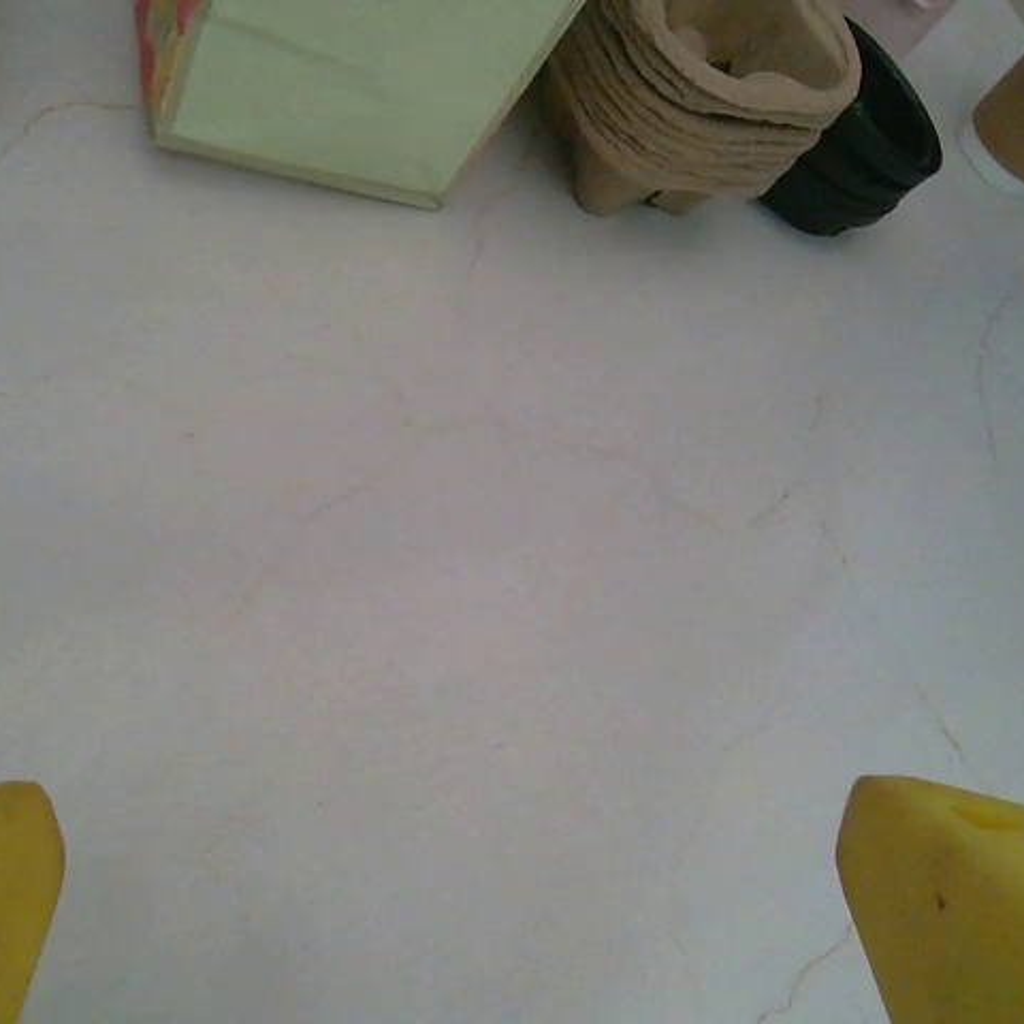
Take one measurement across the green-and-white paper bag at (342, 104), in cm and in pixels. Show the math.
Actual span ≈ 12.1 cm
Opposite edges: (146, 104), (515, 104)
Apparent span = 515 - 146 = 369 px
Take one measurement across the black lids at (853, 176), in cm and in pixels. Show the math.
Actual span ≈ 8.6 cm
Opposite edges: (825, 235), (902, 73)
Apparent span = sqrt((902 - 825)^2 + (235 - 73)^2) = 179 px
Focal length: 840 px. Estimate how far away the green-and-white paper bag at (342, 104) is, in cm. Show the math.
Distance = focal length * actual span / apparent span = 840 * 12.1 / 369 = 27.5 cm
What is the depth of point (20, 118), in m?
0.274
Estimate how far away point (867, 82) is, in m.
0.402
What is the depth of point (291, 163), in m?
0.288
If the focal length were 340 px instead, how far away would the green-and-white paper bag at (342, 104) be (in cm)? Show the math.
Distance = focal length * actual span / apparent span = 340 * 12.1 / 369 = 11.1 cm
